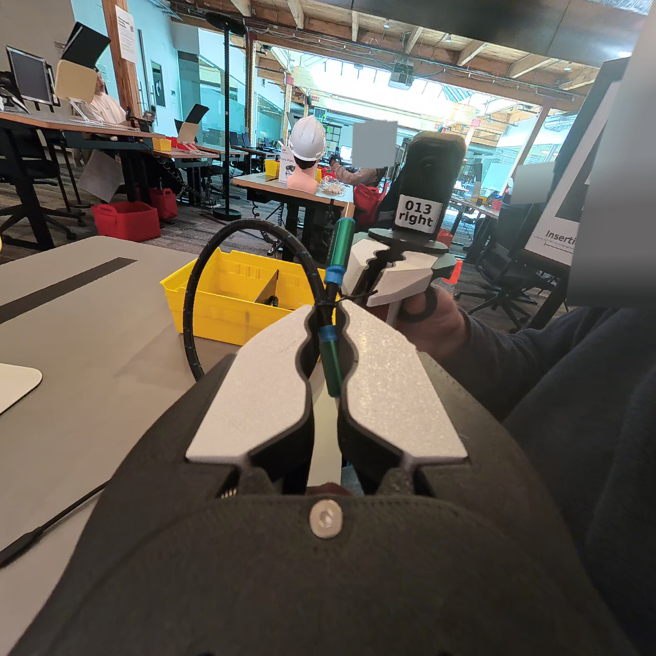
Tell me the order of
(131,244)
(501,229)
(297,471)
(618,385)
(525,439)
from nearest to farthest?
(618,385)
(525,439)
(297,471)
(131,244)
(501,229)

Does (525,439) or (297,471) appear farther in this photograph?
(297,471)

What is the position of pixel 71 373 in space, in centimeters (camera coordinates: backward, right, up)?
(-39.2, -36.5, -6.5)

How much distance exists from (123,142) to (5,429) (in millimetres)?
2774

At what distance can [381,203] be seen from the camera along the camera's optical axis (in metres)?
2.41

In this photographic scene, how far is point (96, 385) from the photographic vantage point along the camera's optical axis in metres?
0.38

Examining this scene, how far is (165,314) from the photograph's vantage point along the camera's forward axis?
1.793 feet

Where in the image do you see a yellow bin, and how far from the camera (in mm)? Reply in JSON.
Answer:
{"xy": [220, 301], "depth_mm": 445}

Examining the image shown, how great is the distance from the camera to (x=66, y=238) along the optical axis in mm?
2348

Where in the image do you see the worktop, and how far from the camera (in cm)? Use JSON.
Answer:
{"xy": [89, 355], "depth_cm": 42.4}

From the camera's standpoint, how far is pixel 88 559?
1.87 inches

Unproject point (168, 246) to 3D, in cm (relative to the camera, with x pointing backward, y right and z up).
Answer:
(-260.3, -151.1, 77.4)

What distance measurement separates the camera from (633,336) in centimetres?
23.5

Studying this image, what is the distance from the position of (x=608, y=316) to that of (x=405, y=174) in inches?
10.40

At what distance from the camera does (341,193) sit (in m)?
1.93

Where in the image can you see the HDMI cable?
(328, 358)

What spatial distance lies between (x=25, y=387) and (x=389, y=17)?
14.836ft

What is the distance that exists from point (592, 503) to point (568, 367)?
0.383ft

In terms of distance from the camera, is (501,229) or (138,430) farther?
(501,229)

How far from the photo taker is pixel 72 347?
0.43 meters
